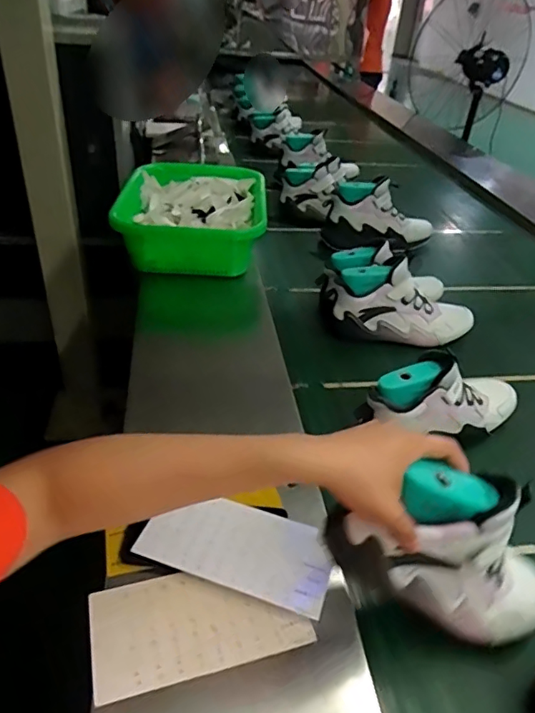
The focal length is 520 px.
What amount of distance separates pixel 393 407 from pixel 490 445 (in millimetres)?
189

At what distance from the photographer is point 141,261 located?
1027 mm

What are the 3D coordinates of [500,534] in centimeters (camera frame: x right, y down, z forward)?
(19.4, 14.9, 43.6)

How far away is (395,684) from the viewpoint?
46.2cm

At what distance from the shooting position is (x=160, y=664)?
45.0cm

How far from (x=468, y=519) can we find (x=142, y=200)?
97.8 centimetres

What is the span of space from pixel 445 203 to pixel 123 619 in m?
1.78

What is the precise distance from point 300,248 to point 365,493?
3.145 feet

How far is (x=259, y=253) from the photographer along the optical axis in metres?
1.33

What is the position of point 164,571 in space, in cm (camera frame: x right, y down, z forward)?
(-10.2, 21.2, 51.6)

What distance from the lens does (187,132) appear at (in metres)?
1.71

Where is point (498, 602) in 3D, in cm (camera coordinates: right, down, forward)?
(21.7, 23.2, 49.3)

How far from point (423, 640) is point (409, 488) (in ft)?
0.60

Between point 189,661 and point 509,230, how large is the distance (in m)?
1.30

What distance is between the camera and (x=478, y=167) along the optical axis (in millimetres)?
2542

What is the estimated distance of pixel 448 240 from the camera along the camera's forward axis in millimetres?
1288

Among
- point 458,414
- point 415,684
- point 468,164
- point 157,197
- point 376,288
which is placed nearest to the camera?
point 415,684

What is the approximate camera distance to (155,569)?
20.30 inches

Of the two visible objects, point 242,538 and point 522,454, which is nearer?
point 242,538

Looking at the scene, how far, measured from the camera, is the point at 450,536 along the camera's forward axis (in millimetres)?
436

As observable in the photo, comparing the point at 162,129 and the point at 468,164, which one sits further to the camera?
the point at 468,164

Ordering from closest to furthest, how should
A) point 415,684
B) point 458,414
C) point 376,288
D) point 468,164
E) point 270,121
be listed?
point 415,684, point 458,414, point 376,288, point 270,121, point 468,164

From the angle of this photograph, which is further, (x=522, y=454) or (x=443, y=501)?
(x=522, y=454)
